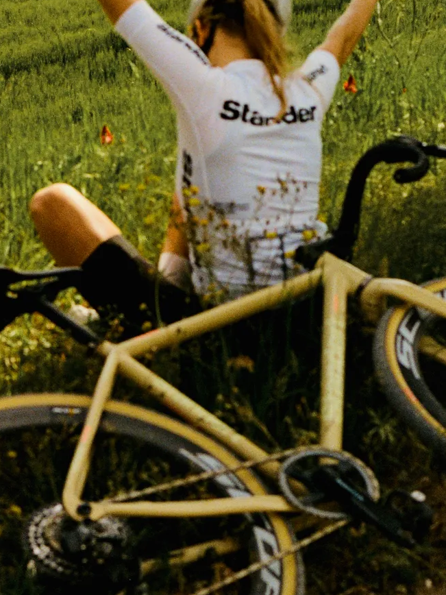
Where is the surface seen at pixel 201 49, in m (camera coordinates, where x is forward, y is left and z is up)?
(4.30, 0.07, 0.85)

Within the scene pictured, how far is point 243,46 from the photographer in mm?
4251

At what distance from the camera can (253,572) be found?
350cm

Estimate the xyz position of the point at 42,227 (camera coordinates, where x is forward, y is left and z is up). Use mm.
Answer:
(4449, 631, 243)

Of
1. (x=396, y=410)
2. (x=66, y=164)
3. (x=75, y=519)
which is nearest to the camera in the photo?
(x=75, y=519)

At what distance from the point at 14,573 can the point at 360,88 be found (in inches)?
203

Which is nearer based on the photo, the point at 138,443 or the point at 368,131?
the point at 138,443

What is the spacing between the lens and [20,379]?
4292 mm

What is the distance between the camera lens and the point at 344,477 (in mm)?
3628

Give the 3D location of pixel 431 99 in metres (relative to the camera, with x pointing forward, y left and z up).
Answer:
(7.62, -1.26, 1.19)

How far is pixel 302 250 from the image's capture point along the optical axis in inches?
163

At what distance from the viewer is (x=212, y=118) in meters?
4.08

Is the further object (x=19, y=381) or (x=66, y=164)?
(x=66, y=164)

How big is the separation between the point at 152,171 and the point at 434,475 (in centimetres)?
297

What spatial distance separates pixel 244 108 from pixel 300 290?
62 cm

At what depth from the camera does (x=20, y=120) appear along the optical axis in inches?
430

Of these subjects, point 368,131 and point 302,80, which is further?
point 368,131

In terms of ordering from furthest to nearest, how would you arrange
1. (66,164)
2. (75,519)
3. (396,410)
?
(66,164), (396,410), (75,519)

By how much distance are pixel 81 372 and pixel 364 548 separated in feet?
3.63

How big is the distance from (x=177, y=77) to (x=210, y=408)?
1071 mm

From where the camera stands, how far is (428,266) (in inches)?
198

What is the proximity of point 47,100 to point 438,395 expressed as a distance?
8557 millimetres

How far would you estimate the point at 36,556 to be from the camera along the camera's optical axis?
11.1 feet
